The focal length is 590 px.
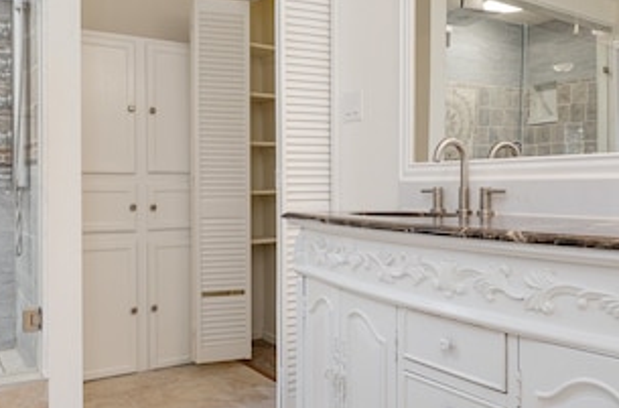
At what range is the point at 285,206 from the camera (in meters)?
2.67

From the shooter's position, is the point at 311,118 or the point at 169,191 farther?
the point at 169,191

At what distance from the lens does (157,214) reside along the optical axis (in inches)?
138

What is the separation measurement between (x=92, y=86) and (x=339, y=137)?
1.48 meters

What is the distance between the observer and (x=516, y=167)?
1854 mm

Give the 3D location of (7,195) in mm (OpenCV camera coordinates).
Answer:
(-1441, -43, 3004)

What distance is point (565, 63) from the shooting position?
1.71 m

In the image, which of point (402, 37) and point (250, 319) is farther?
point (250, 319)

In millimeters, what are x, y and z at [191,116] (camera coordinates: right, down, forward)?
(-668, -510, 3516)

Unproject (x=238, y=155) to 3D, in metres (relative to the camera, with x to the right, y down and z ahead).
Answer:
(-0.40, -0.29, 3.55)

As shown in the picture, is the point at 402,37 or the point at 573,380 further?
the point at 402,37

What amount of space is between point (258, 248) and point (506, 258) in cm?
299

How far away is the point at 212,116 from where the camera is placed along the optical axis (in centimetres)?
348

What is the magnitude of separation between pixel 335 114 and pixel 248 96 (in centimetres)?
100

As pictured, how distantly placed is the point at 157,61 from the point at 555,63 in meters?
2.41

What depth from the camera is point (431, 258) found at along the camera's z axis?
1.34 metres

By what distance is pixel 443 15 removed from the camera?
2.13m

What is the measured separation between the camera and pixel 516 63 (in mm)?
1877

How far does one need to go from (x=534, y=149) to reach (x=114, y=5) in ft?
9.54

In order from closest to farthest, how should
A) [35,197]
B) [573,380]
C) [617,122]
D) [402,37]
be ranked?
1. [573,380]
2. [617,122]
3. [402,37]
4. [35,197]

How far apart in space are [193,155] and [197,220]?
0.38 meters

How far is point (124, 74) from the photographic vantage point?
3.40m

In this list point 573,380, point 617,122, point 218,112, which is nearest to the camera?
point 573,380
